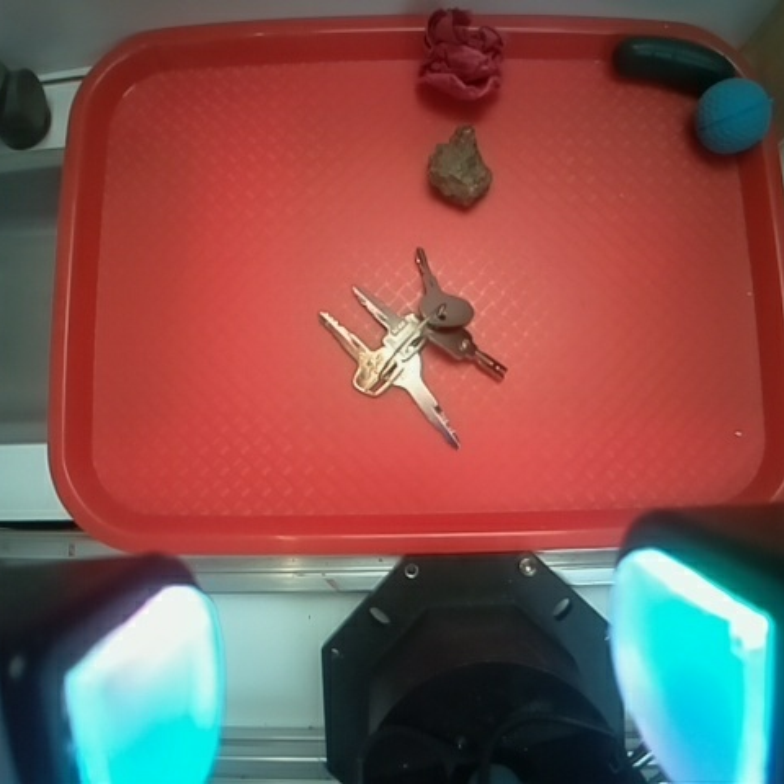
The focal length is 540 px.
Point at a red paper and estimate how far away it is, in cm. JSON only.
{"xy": [463, 53], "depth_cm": 28.3}
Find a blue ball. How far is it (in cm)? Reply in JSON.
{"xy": [735, 115], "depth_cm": 28.0}
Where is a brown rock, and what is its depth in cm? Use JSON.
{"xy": [459, 167], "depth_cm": 28.3}
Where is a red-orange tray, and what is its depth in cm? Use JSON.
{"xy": [221, 392], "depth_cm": 29.7}
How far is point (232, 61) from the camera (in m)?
0.314
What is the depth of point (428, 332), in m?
0.289
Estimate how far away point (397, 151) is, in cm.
31.2
